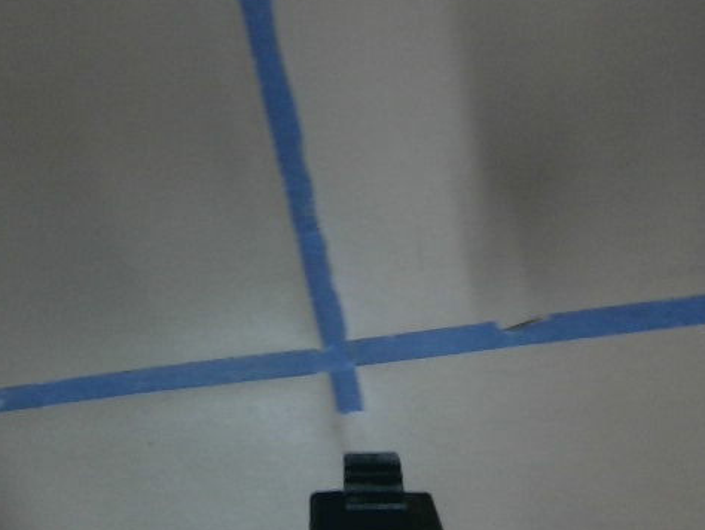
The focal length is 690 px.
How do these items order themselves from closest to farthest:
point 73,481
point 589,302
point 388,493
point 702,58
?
point 388,493 → point 702,58 → point 589,302 → point 73,481

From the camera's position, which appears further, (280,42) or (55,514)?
(55,514)

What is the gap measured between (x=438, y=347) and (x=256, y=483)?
9.0 cm

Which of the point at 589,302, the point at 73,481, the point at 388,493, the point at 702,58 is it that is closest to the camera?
the point at 388,493

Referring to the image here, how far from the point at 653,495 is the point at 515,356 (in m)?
0.070

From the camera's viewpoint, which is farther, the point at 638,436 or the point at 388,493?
the point at 638,436

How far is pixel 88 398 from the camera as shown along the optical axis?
26.0 centimetres

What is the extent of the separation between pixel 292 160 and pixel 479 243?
65 millimetres

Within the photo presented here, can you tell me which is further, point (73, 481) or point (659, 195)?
point (73, 481)

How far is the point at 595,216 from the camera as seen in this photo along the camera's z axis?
8.50 inches

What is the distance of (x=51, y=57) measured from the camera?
222 mm

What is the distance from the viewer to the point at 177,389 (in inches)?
9.98

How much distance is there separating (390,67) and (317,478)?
0.489ft

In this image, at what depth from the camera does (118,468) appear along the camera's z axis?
26.8cm

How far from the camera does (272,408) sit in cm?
25.1

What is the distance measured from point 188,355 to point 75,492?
8.4 cm

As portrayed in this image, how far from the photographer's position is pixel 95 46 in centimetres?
21.9

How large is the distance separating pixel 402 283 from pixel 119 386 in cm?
11.5

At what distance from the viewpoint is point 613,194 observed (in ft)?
0.700

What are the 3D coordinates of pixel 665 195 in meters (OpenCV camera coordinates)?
(0.093, -0.021, 0.212)

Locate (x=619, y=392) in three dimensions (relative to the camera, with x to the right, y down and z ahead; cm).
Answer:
(8.8, 4.2, 23.2)

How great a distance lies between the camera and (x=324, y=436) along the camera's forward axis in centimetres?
25.1

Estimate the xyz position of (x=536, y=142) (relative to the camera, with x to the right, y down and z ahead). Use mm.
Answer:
(55, -37, 212)
